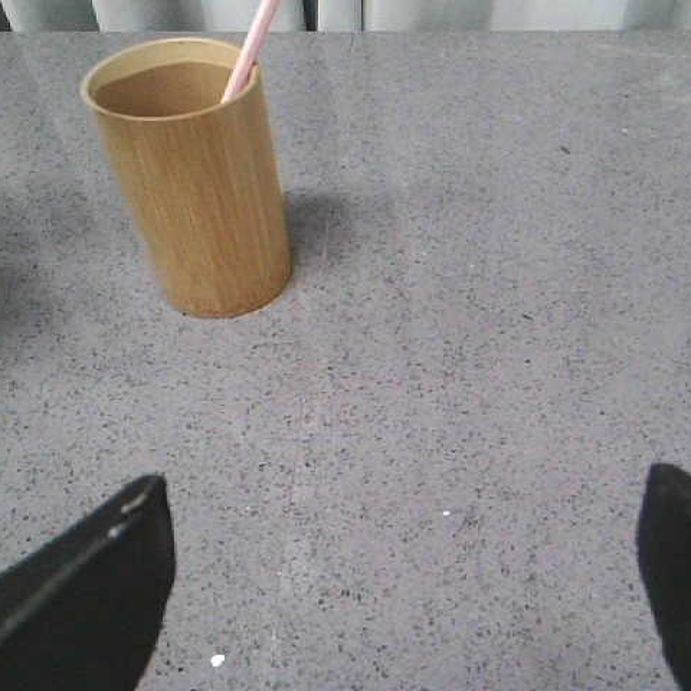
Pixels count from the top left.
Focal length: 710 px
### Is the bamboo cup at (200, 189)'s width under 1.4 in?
No.

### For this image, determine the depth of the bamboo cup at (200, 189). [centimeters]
About 34.0 cm.

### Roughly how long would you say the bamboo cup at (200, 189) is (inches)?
About 5.7 in.

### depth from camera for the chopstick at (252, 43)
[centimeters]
About 33.6 cm.

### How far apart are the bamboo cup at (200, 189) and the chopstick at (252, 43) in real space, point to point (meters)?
About 0.072 m.

